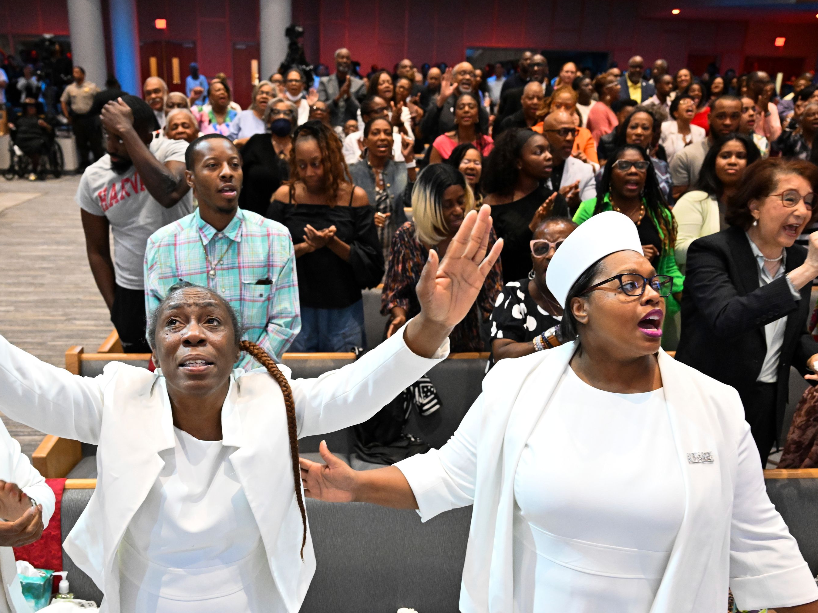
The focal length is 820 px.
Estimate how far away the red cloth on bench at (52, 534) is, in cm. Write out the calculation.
Opposite edges: (45, 479), (41, 568)
True span ≈ 31.1 cm
Span in pixels = √((45 - 41)² + (568 - 479)²) = 89 px
Depth = focal length × true span / span in pixels = 820 × 31.1 / 89 = 286.5 cm
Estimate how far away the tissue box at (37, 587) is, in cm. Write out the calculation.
Opposite edges: (35, 568), (35, 611)
True span ≈ 14.3 cm
Span in pixels = 611 - 568 = 43 px
Depth = focal length × true span / span in pixels = 820 × 14.3 / 43 = 272.7 cm
